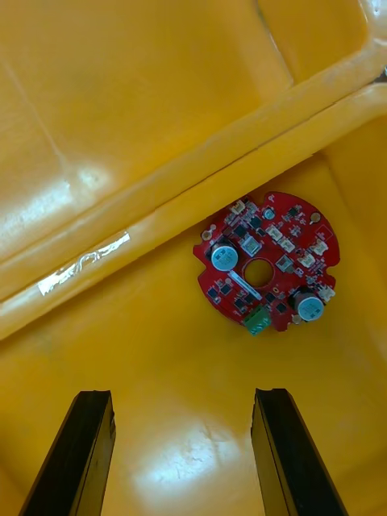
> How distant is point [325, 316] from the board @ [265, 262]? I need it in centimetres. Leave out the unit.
6.2
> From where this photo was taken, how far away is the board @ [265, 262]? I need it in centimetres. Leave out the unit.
21.0
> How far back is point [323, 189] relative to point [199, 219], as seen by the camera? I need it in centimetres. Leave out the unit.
6.3
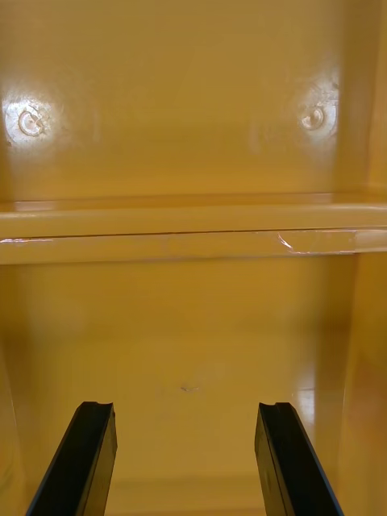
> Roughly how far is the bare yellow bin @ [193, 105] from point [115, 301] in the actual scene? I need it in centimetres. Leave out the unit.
16.3
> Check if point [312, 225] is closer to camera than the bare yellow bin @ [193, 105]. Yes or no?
Yes
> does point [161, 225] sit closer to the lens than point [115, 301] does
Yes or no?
Yes
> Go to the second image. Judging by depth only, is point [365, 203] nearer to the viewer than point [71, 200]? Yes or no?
Yes
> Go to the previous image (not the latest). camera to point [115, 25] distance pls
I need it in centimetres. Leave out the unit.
19.1
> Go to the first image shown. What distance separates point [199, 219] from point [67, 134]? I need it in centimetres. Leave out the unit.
11.0
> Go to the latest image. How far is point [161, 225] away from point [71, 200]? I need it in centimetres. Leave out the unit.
9.0
